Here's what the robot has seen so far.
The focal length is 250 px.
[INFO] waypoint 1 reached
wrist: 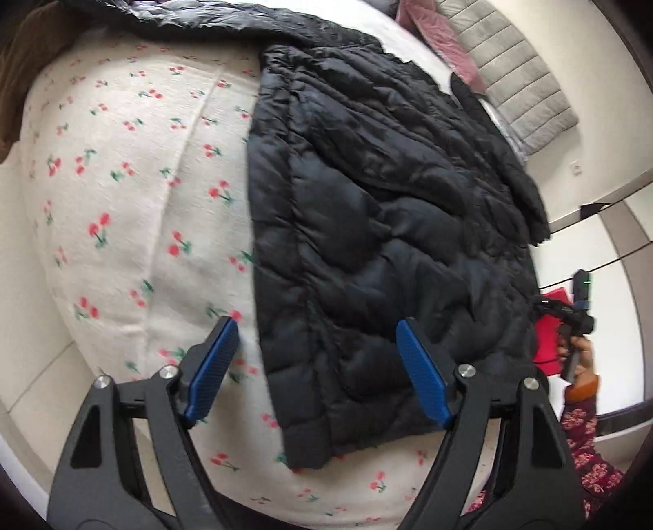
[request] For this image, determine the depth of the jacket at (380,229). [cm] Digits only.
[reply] 15.9
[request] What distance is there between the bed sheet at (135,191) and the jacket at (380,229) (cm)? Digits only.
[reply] 15.2
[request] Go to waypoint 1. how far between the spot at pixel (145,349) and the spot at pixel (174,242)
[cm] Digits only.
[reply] 5.6
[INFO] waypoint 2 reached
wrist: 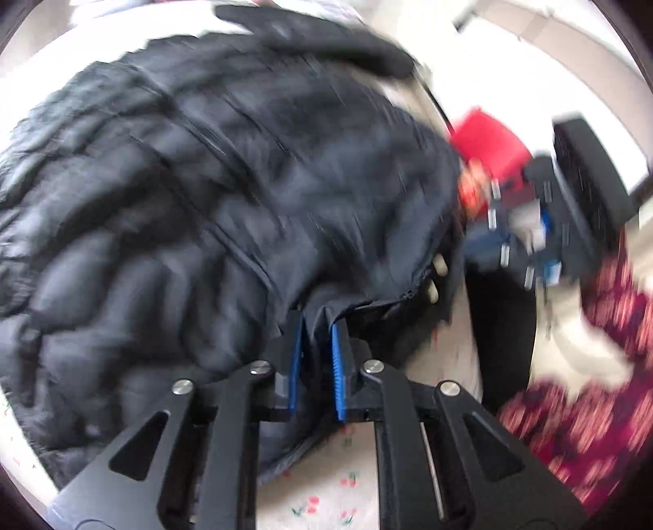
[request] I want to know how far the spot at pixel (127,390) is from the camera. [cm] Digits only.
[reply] 9.3
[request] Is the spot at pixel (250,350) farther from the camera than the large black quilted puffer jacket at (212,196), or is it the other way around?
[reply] large black quilted puffer jacket at (212,196)
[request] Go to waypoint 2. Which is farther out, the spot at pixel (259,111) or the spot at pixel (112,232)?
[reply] spot at pixel (259,111)
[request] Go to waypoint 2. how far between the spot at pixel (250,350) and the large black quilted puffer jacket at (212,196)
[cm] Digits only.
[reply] 10.8
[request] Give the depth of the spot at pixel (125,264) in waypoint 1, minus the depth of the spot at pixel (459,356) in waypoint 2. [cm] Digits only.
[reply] -9.6
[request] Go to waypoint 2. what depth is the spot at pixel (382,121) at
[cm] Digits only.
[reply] 24.9
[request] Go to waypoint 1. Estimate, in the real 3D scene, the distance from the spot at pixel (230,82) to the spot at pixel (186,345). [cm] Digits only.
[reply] 20.4
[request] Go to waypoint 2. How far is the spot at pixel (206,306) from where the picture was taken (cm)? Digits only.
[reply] 13.1
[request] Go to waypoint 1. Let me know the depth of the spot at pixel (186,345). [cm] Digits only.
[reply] 10.3
